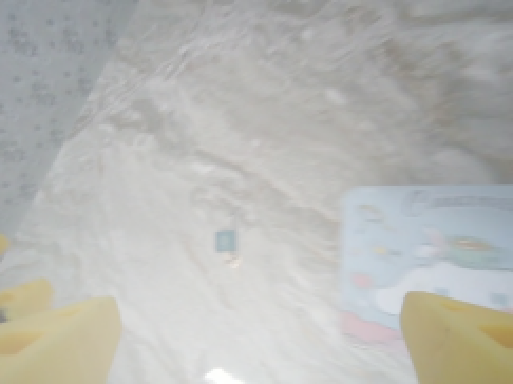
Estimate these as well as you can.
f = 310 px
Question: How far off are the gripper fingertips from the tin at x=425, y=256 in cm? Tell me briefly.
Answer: The tin at x=425, y=256 sits 19.1 centimetres from the gripper's fingertips.

